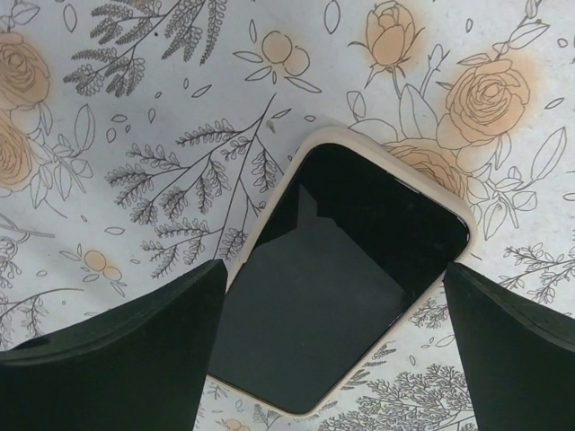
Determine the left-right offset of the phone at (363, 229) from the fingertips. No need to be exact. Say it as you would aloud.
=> Right: one centimetre
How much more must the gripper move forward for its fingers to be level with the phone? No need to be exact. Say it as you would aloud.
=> One centimetre
